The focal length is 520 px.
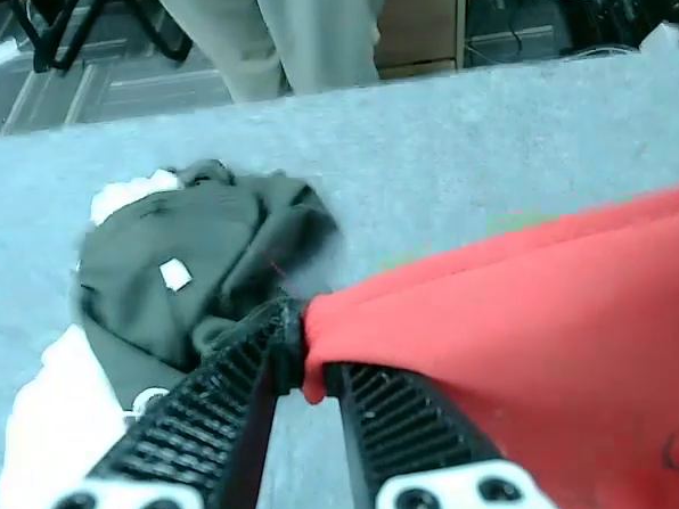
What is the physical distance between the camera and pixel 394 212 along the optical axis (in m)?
0.400

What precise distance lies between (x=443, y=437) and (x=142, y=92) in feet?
5.295

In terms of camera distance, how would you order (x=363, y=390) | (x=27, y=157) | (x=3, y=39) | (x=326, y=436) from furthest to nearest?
(x=3, y=39) → (x=27, y=157) → (x=326, y=436) → (x=363, y=390)

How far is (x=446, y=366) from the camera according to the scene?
11.5cm

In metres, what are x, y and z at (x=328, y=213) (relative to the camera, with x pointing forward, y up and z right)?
(0.412, 0.033, -0.009)

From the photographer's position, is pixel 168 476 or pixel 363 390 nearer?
pixel 168 476

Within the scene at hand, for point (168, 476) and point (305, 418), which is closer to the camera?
point (168, 476)

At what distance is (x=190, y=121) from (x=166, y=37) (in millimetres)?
1308

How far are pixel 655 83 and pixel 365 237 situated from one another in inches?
9.97

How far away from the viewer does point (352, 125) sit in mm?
450

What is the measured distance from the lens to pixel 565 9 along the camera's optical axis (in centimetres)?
135.1

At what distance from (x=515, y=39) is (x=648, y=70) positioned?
1.039 meters

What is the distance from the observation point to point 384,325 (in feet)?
0.394

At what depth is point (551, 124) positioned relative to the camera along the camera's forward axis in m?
0.406

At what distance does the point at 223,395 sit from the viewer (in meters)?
0.101

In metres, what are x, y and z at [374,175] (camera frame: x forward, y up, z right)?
(0.420, 0.064, 0.028)

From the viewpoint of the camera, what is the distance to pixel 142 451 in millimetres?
86

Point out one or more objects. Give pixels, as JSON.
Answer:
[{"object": "dark green crumpled shirt", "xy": [194, 263]}]
